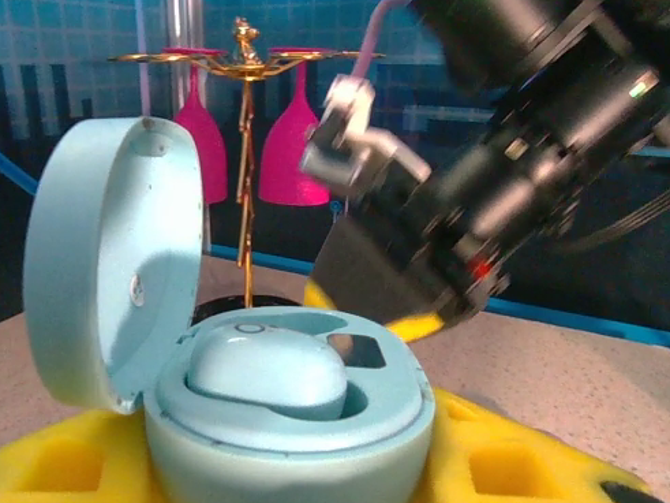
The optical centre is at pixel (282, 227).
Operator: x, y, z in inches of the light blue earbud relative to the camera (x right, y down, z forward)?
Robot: (0.0, 0.7, 2.6)
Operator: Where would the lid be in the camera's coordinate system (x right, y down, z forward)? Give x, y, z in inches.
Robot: (-0.9, 0.1, 3.0)
